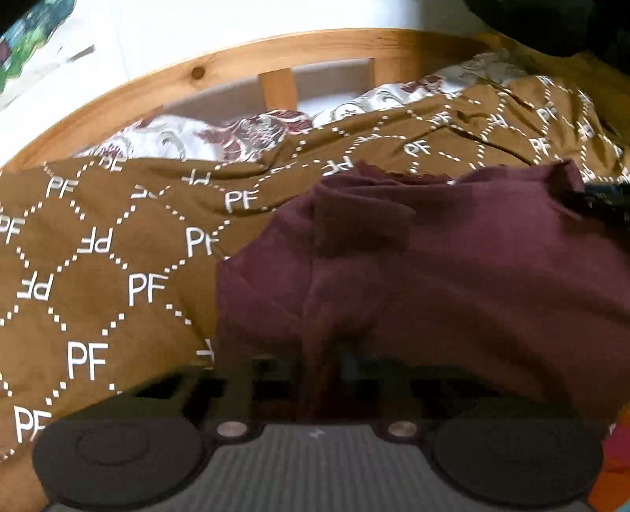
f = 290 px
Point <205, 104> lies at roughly 34 cm from the camera.
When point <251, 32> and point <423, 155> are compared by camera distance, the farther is point <251, 32>.
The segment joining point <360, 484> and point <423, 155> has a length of 31 cm.
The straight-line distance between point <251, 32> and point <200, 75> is 13 cm.
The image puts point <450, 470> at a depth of 4 cm.
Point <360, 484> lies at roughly 4 cm from the camera.
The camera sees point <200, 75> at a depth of 30 cm.
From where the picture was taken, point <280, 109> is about 38 cm away.
